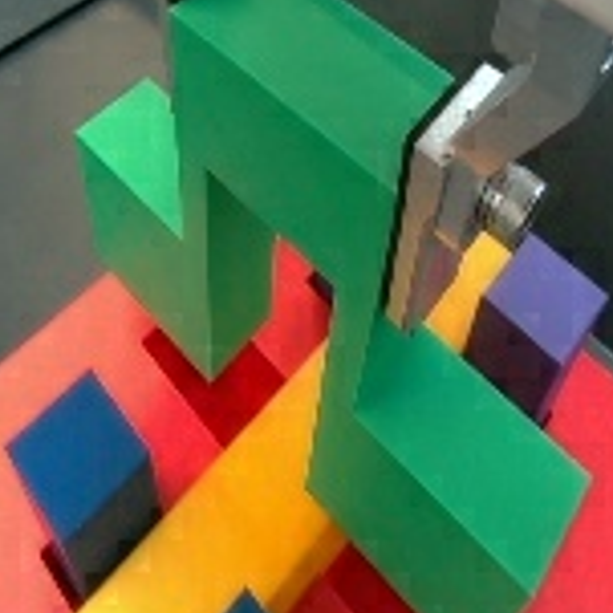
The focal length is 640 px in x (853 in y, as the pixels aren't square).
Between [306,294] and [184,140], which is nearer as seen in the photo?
[184,140]

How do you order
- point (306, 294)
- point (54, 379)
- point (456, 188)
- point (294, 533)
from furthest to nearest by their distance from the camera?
point (306, 294)
point (54, 379)
point (294, 533)
point (456, 188)

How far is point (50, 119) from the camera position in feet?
1.30

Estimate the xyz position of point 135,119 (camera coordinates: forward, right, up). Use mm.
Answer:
(200, -55, 45)

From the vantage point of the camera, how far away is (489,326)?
0.22 metres

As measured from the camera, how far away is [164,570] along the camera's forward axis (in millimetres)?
187

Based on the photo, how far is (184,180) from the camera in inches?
6.44

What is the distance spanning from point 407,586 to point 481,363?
0.07 metres

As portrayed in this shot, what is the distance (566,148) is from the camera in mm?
328

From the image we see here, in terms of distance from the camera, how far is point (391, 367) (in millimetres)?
164

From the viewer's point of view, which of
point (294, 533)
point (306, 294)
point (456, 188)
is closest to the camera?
point (456, 188)

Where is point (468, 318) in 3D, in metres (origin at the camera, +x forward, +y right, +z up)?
(0.240, 0.060, -0.003)

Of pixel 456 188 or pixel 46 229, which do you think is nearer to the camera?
pixel 456 188

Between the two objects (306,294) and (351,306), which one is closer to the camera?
(351,306)

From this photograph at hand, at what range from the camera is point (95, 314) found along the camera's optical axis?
26.4cm

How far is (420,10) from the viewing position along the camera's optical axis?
1.180ft

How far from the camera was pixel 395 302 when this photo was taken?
0.414 feet

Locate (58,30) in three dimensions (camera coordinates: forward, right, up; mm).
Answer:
(442, -177, 148)

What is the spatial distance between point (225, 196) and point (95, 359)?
0.379 ft

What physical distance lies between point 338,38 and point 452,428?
74 mm

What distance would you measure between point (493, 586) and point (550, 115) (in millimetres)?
86

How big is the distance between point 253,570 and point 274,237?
7.6cm

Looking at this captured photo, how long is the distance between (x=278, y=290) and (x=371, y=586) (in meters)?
0.10
